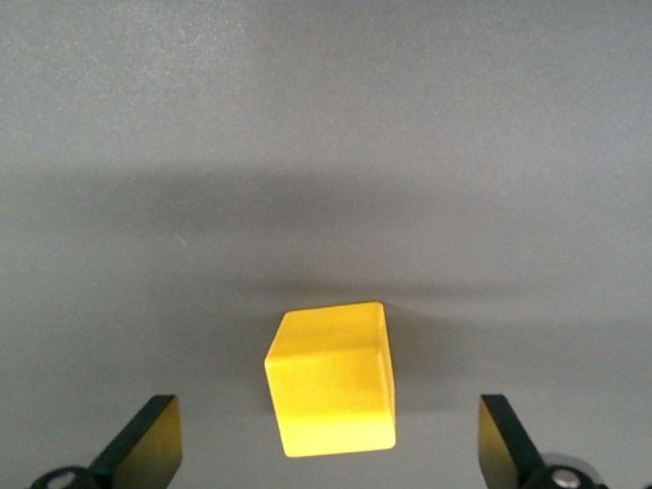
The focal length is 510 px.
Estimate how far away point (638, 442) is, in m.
0.27
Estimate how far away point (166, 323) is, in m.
0.26
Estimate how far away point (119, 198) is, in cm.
24.7
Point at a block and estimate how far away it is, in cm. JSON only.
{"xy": [329, 368], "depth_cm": 20.9}
